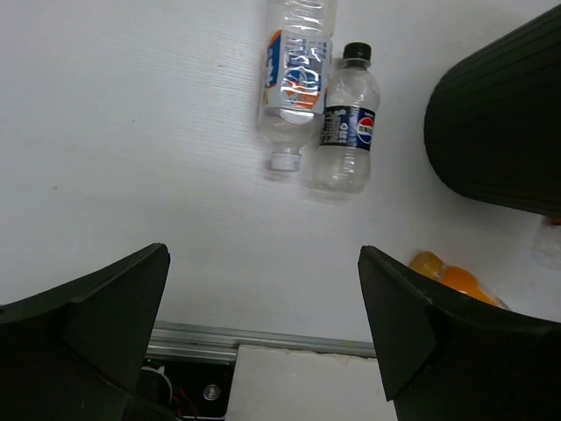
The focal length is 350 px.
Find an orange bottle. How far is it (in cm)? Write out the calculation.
Position in the image: (427, 263)
Edges: (415, 258), (502, 301)
Size in pixels = √((502 - 415)² + (301 - 258)²) = 97 px
Actual size ≈ 11.8 cm
Depth = focal length · actual size / size in pixels = 350 · 11.8 / 97 = 42.6 cm
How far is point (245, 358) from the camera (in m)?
0.412
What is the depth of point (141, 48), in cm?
35.6
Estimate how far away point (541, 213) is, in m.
0.316
